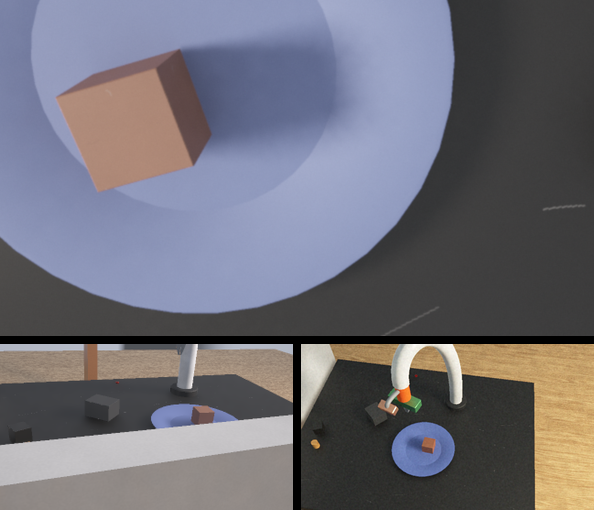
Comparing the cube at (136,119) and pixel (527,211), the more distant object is pixel (527,211).
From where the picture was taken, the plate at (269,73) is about 27 cm away.
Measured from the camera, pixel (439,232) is 30 cm away.
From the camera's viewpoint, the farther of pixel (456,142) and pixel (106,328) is pixel (106,328).
